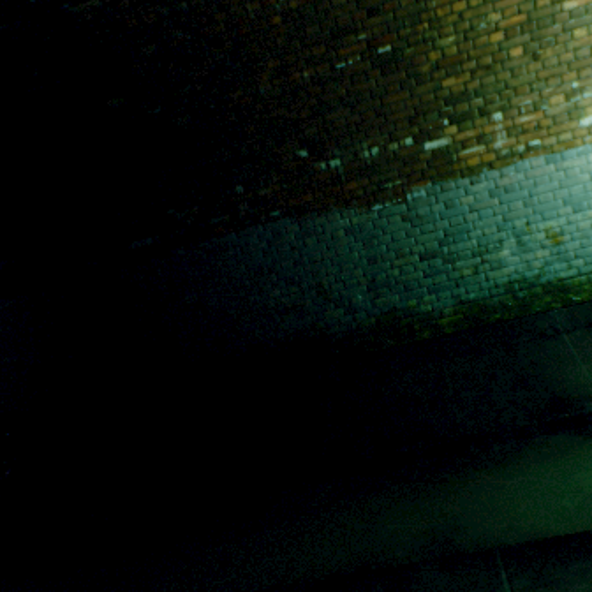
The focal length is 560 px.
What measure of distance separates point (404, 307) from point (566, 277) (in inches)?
67.7

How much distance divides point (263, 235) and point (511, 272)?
270 centimetres

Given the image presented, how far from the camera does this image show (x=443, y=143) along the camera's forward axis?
5715mm

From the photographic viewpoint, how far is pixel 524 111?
5.51 metres

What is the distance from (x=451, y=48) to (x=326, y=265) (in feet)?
8.31

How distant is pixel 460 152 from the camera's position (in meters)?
5.70

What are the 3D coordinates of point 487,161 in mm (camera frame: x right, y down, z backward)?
(2004, -1405, -5668)

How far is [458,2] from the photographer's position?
5.19m

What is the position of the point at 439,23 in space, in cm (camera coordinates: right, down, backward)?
(141, -265, -532)

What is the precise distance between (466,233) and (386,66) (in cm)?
189

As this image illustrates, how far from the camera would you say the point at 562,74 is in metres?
5.38

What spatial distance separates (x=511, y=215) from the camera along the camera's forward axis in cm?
570

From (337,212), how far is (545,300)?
2.40 m

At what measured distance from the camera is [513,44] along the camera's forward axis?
535 cm

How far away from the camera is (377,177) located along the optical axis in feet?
19.4

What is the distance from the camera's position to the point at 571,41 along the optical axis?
527 centimetres

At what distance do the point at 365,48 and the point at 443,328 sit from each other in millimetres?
2983

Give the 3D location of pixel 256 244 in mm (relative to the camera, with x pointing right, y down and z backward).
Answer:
(-403, -581, -6258)
